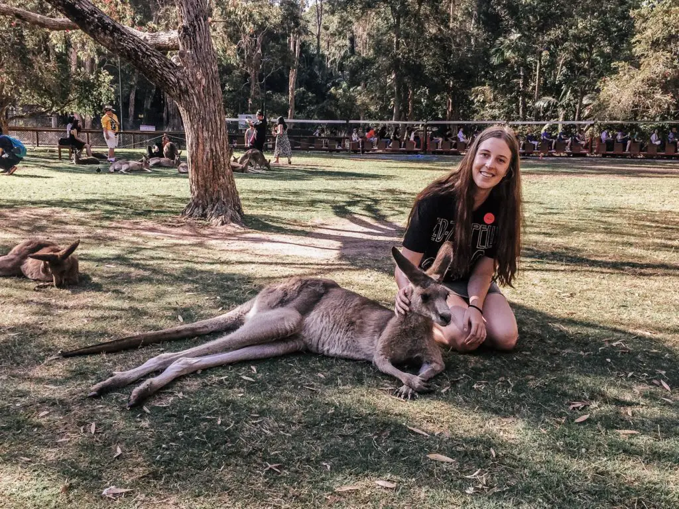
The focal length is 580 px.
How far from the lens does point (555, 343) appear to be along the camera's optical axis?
4.15 m

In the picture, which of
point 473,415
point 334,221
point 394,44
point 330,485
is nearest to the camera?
point 330,485

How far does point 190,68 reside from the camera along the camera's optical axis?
7.81m

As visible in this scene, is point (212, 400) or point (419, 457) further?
point (212, 400)

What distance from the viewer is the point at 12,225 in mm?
7777

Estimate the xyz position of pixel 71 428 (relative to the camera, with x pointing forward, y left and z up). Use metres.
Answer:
(2.76, 1.28, -0.83)

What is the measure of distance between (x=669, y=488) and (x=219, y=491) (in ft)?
6.15

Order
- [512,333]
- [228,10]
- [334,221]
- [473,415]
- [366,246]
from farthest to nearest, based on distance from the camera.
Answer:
[228,10], [334,221], [366,246], [512,333], [473,415]

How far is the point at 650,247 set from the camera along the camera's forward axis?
24.1 feet

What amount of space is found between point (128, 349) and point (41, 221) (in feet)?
18.0

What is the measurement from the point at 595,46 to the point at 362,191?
1064 inches

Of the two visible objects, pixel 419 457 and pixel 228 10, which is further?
pixel 228 10

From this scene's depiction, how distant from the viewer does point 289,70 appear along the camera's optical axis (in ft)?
144

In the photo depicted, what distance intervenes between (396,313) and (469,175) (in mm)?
1092

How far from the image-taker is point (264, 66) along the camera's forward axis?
43.8m

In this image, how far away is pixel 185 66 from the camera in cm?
780

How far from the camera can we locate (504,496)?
2.36 meters

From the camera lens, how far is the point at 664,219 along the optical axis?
374 inches

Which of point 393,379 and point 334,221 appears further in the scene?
point 334,221

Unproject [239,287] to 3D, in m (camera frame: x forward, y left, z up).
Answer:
(5.25, 0.91, -0.30)

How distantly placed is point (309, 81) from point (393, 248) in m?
46.9

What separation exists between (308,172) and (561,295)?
13.0 m

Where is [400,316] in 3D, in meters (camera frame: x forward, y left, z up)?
(3.59, -0.38, -0.39)
